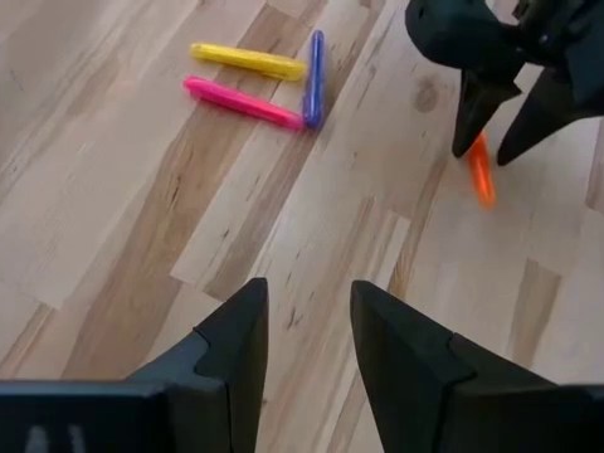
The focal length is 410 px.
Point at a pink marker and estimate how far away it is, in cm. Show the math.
Location: (210, 92)
Edge pixels: (184, 81), (303, 124)
Span in pixels = sqrt((303 - 184)**2 + (124 - 81)**2) = 127 px
Real span ~ 9.0 cm
Depth = focal length * real span / span in pixels = 410 * 9.0 / 127 = 29.1 cm
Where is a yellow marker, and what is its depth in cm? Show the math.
Location: (278, 67)
Edge pixels: (191, 45), (305, 73)
Span in pixels = sqrt((305 - 191)**2 + (73 - 45)**2) = 117 px
Real span ~ 8.6 cm
Depth = focal length * real span / span in pixels = 410 * 8.6 / 117 = 30.1 cm
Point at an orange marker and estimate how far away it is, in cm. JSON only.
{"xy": [476, 155], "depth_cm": 31.7}
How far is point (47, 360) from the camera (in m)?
0.227
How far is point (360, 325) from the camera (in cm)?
9.8
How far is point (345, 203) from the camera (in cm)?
29.0
